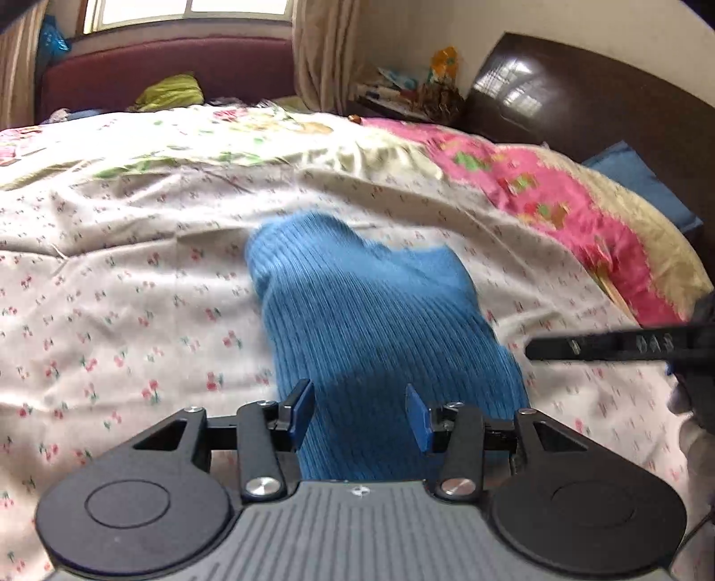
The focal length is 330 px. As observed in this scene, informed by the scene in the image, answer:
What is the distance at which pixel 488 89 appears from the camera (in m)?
1.118

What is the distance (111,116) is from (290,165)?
74.0 cm

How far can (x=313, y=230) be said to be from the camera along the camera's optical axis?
25.9cm

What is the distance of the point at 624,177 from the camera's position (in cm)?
60.7

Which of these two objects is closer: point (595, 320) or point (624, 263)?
point (595, 320)

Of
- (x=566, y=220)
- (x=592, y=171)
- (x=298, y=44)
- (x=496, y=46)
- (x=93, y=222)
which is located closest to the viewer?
(x=93, y=222)

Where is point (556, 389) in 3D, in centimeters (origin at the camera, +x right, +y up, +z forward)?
(18.6, -7.5, 27.3)

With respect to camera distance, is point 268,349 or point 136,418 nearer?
point 136,418

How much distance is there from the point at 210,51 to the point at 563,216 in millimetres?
1927

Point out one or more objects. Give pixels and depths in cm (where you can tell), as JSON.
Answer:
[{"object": "pink floral quilt", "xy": [559, 215], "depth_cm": 58.8}, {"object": "dark headboard", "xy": [603, 103], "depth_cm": 68.6}, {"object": "blue pillow", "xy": [639, 183]}, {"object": "blue ribbed knit garment", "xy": [376, 322], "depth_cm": 20.1}, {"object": "cherry-print bedsheet", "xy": [134, 313], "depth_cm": 22.5}, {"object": "maroon sofa", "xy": [170, 72], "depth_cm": 126.2}]

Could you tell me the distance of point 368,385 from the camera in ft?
0.585

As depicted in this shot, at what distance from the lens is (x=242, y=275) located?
296 millimetres

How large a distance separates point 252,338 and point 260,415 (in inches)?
6.24

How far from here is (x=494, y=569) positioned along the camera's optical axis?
3.7cm

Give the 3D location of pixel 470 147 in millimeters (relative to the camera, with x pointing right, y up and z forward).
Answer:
(295, 440, 789)

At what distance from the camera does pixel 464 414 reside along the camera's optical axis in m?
0.097

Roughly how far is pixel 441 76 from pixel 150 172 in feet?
5.386

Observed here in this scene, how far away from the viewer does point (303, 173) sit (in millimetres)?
483
